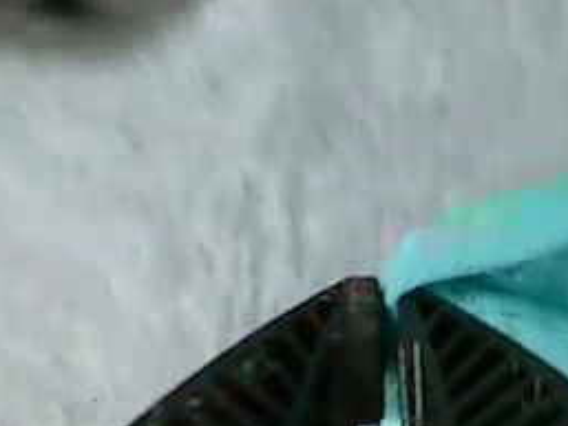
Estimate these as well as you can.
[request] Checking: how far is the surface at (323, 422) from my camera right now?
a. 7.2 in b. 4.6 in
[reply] b. 4.6 in
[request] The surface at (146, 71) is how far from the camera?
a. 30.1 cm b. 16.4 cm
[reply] a. 30.1 cm
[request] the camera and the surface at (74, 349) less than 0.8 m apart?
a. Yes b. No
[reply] a. Yes
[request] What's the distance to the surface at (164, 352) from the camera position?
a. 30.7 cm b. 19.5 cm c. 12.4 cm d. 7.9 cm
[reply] a. 30.7 cm
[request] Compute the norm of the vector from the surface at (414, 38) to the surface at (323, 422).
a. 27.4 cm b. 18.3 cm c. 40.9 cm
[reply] b. 18.3 cm
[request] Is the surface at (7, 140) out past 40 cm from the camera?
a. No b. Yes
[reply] a. No
